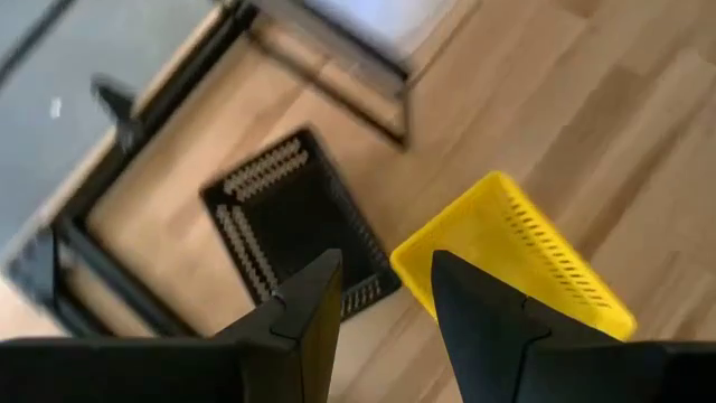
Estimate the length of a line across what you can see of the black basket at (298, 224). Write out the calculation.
Physical size ≈ 11.7 cm
Edges: (241, 274), (355, 205)
Apparent size = √((355 − 241)² + (274 − 205)²) = 133 px
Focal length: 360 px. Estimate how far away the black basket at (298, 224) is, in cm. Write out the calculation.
Distance = focal length × physical size ÷ apparent size = 360 × 11.7 ÷ 133 = 31.7 cm
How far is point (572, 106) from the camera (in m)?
0.347
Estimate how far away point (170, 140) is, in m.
0.377
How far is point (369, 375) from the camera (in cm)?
33.6
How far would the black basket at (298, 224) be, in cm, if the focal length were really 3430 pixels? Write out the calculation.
Distance = focal length × physical size ÷ apparent size = 3430 × 11.7 ÷ 133 = 301.7 cm
